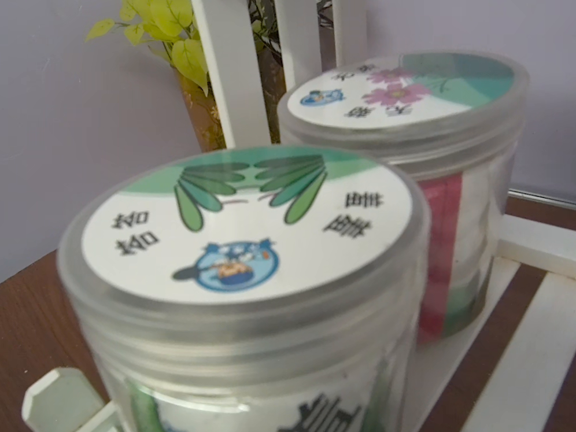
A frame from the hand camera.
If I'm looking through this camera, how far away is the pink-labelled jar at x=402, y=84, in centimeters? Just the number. 15.5
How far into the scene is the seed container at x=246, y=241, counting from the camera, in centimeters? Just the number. 8.6
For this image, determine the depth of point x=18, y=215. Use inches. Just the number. 20.9
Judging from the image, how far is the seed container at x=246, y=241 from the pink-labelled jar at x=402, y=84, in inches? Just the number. 3.9
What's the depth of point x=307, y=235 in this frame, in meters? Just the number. 0.088
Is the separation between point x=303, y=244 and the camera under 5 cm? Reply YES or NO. NO.
